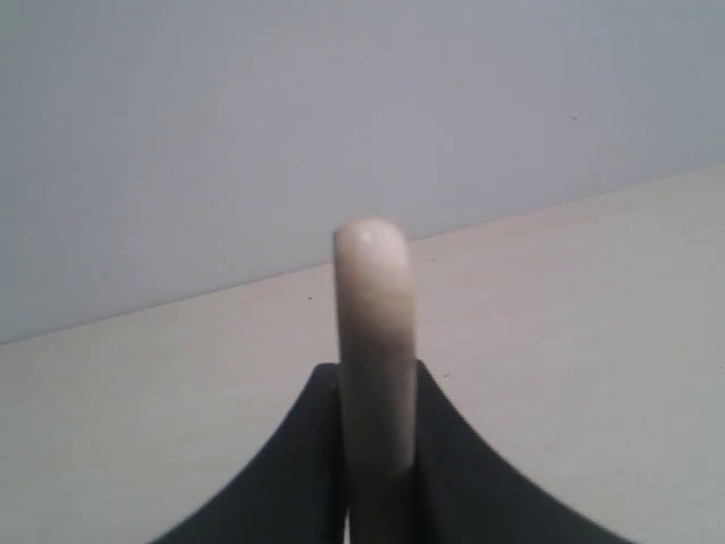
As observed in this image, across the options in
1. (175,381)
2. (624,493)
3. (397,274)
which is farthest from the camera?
(175,381)

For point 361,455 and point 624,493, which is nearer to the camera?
point 361,455

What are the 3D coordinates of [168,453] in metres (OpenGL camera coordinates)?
(-0.118, -0.125, -0.345)

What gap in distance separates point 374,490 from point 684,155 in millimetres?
557

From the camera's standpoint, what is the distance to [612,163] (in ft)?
1.74

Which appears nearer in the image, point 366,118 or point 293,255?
point 366,118

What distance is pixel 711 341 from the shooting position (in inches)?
12.53

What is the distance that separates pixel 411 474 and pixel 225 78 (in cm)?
44.0

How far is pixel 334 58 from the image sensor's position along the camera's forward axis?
18.37 inches

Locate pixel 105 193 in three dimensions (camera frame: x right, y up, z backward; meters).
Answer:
(-0.229, 0.051, -0.507)

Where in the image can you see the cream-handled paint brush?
(372, 307)

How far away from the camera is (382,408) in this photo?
8.1 centimetres

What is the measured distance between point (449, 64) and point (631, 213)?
197 millimetres

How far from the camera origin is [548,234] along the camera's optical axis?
469 millimetres

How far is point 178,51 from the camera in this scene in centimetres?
45.7

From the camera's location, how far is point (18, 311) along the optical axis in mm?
550

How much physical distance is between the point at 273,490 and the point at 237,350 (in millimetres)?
367

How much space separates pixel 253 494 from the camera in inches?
2.84
